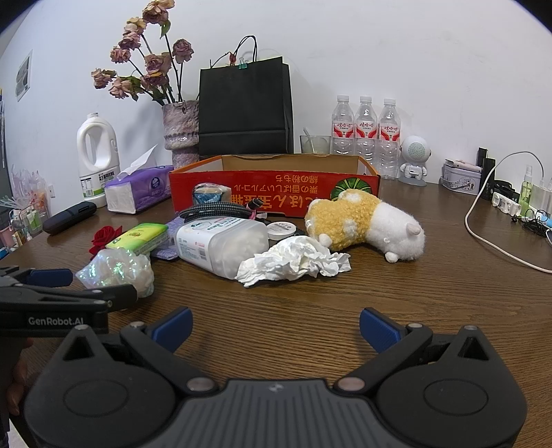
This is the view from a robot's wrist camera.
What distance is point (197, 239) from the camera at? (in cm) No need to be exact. The distance from the camera to point (197, 239) is 24 cm.
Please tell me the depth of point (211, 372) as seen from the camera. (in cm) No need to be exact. From where the picture was taken, point (211, 372) is about 15 cm away.
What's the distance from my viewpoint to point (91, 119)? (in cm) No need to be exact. Seen from the camera, point (91, 119) lies at a depth of 45 cm.
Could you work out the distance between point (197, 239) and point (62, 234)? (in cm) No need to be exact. The vector from point (197, 239) to point (62, 234) has a length of 39 cm.
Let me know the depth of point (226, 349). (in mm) In camera coordinates, point (226, 349) has a depth of 169 mm.
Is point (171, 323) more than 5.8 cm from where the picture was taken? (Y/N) Y
